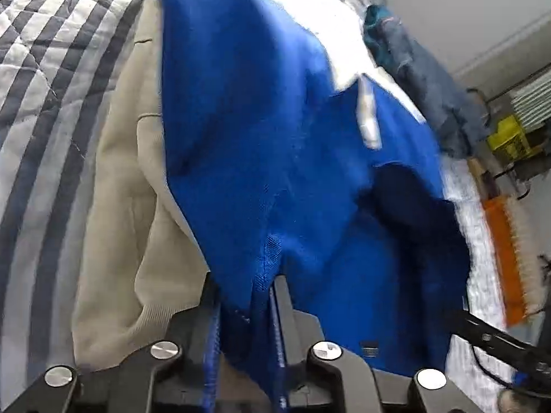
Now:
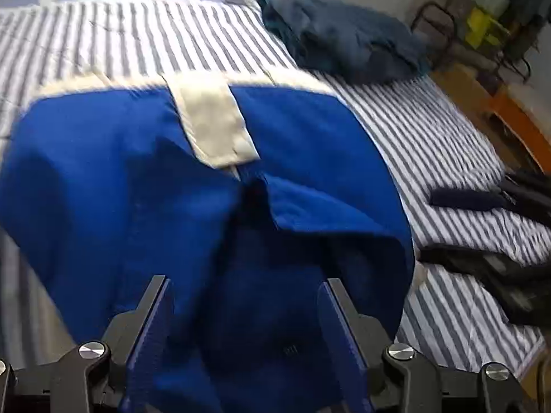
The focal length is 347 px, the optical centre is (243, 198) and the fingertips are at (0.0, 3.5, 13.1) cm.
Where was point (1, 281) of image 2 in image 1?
[29, 189]
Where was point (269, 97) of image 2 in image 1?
[391, 103]
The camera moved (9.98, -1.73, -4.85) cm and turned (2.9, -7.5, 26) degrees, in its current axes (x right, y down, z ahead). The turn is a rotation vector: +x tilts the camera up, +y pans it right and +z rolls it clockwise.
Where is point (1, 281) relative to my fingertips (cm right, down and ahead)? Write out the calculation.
In image 1: (29, 189)
Lens distortion: too large to triangulate
Estimated depth ≈ 19.3 cm
Right of the camera ≈ -16.9 cm
Down from the camera ≈ 5.9 cm
From the fingertips = (right, down, depth) - fingertips = (-16.9, 5.9, 19.3) - (0.0, 3.5, 13.1) = (-16.9, 2.4, 6.2) cm
Between the fingers? no
